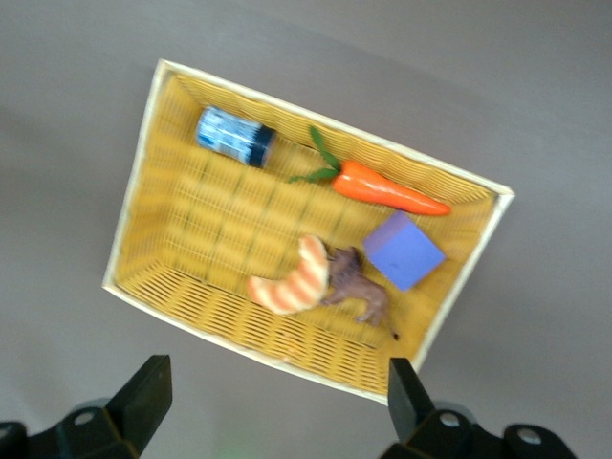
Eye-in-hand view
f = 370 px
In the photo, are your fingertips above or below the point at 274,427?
The fingertips appear above the point at 274,427 in the photo.
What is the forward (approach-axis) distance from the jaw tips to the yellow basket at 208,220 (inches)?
12.6 in along the approach axis.
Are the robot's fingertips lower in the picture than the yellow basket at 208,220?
Yes.
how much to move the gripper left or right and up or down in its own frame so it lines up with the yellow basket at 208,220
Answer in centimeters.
Shift 11.4 cm to the left and 3.7 cm up.
